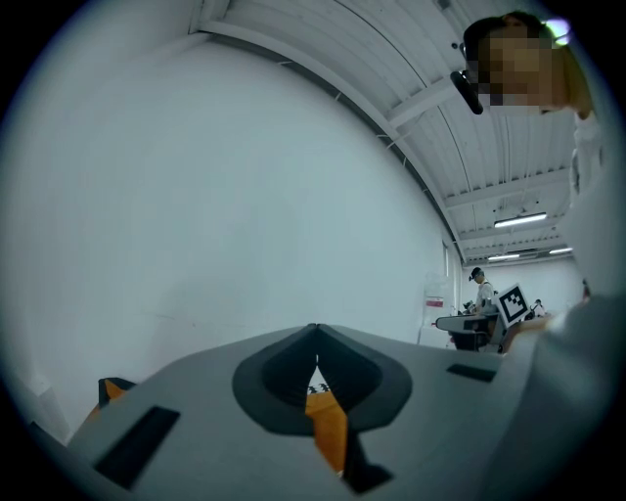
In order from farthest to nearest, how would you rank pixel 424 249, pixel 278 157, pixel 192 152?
pixel 424 249, pixel 278 157, pixel 192 152

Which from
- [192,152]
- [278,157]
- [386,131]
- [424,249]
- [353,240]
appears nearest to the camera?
[192,152]

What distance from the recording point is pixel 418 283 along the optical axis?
1246mm

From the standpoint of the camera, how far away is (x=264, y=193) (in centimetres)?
57.0

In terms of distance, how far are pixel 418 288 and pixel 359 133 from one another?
1520mm

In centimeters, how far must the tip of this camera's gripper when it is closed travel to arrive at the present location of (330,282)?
58.8

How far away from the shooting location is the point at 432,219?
1797mm

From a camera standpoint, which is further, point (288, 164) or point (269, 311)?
point (288, 164)

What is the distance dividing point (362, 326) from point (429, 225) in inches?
68.06

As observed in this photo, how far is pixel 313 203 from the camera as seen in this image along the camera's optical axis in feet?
2.29

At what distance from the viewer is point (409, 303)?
1104 mm

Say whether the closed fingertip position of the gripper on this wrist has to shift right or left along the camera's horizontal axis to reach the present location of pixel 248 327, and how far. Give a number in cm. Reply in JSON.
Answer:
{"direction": "left", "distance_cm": 24.0}

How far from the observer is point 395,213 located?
113.9 centimetres

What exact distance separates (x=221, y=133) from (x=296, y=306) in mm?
815

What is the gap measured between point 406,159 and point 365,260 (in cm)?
147.0

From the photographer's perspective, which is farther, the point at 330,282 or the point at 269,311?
the point at 330,282

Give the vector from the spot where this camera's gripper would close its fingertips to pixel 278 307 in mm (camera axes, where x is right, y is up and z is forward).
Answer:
(-146, -165, 431)

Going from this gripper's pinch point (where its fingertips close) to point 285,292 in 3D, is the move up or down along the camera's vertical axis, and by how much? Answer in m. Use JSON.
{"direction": "down", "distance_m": 0.108}

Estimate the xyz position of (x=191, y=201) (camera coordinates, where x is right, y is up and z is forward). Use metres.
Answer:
(-0.424, 0.173, 0.410)

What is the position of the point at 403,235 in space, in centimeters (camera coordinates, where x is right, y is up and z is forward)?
(77.5, 13.8, 116.6)

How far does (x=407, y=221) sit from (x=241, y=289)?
143.5 centimetres

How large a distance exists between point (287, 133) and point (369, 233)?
0.75 meters

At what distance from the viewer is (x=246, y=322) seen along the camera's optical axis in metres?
0.47

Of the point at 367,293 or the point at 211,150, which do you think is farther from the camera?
the point at 367,293

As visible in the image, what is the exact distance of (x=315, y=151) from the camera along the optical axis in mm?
753

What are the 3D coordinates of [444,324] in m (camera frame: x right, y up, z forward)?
(0.268, -0.150, 0.226)

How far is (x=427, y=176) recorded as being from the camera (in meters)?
1.50
